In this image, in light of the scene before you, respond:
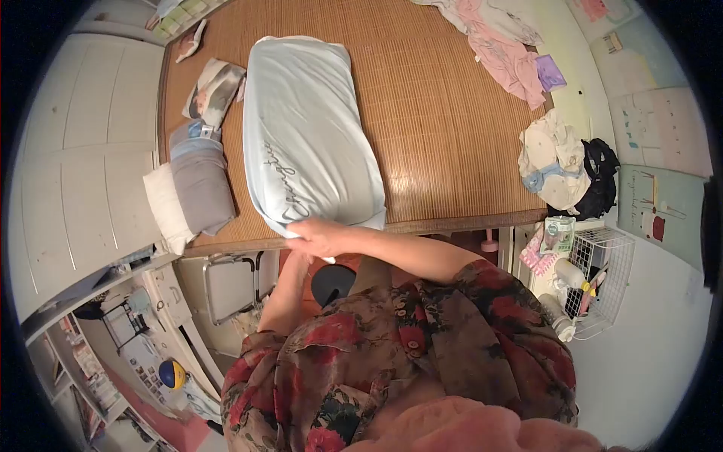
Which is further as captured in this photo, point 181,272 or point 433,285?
point 181,272

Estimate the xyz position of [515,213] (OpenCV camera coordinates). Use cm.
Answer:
(53.6, -7.5, 69.6)

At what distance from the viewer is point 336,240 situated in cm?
36.6

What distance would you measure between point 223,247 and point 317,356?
94.4 centimetres

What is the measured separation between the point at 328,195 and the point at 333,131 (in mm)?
197

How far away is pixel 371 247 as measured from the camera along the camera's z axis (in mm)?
365

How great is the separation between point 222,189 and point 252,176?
0.477 metres

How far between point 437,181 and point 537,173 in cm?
36.8

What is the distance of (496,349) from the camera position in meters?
0.179

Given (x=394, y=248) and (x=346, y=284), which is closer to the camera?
(x=394, y=248)

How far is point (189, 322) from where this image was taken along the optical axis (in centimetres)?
99.2

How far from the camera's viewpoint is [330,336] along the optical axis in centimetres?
25.5

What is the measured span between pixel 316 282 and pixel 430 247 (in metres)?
1.101

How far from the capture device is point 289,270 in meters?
0.475

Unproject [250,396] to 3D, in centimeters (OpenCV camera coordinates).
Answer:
(-11.5, 16.2, 17.0)

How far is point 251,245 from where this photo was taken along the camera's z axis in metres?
0.937

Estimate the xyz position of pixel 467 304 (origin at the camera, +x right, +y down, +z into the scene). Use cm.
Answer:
(13.2, 8.9, 26.9)

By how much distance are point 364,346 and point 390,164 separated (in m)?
0.627

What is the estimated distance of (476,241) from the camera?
1.153 metres

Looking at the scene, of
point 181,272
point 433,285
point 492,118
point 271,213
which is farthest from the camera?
point 181,272

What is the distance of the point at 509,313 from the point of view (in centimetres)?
22.8

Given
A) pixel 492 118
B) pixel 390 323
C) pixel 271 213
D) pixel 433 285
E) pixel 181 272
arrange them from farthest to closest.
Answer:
pixel 181 272 > pixel 492 118 > pixel 271 213 > pixel 433 285 > pixel 390 323

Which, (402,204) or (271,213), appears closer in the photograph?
(271,213)
